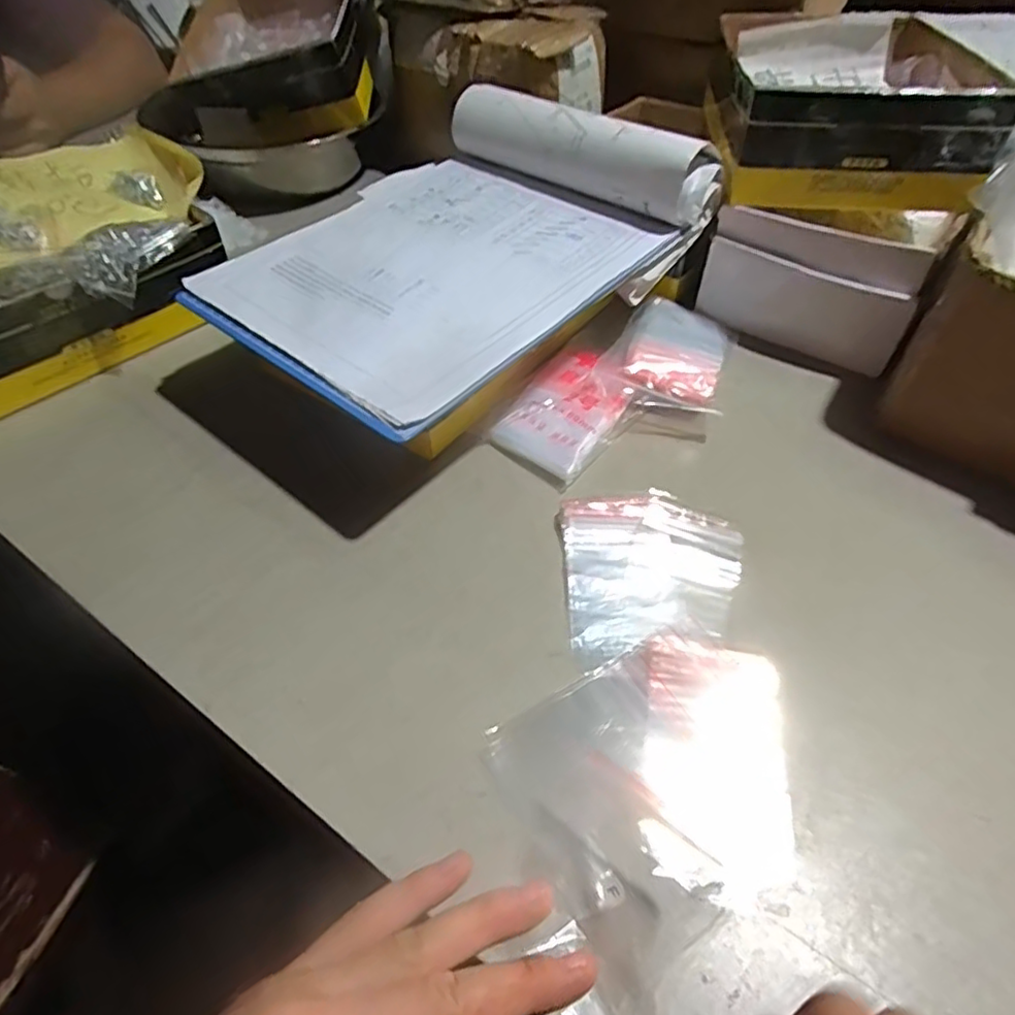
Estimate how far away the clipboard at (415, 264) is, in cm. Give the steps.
Edges: (180, 298), (719, 158)
Real span ≈ 36.8 cm
Span in the image = √((719 - 180)² + (298 - 158)²) = 557 px
Focal length ≈ 640 px
Depth = focal length · real span / span in the image = 640 · 36.8 / 557 = 42.3 cm
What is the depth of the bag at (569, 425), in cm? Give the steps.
Edges: (603, 355), (515, 457)
Real span ≈ 9.4 cm
Span in the image = √((603 - 515)² + (457 - 355)²) = 135 px
Depth = focal length · real span / span in the image = 640 · 9.4 / 135 = 44.6 cm
